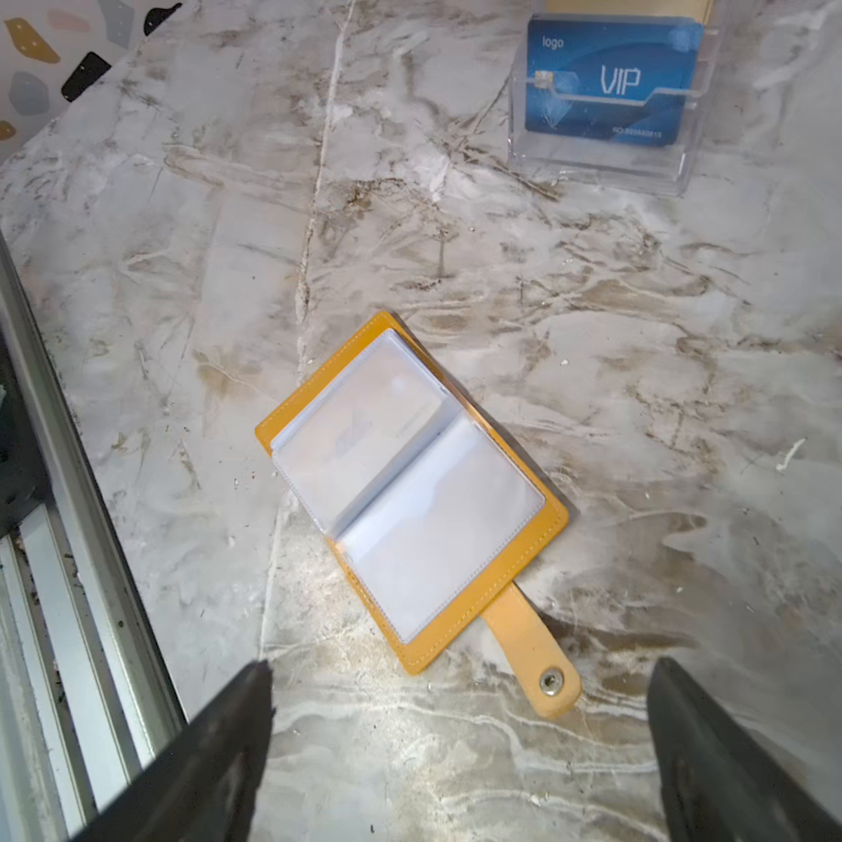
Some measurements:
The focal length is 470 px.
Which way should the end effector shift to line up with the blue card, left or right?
right

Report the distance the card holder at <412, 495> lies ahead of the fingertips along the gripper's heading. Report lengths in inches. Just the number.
5.4

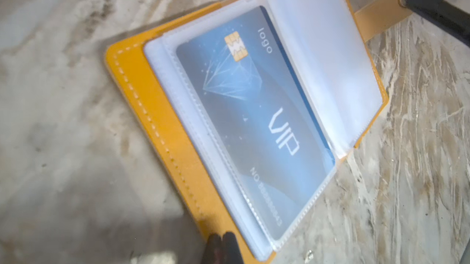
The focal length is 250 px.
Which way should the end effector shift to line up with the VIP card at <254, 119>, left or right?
right

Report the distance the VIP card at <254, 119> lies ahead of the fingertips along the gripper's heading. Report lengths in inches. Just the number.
1.3

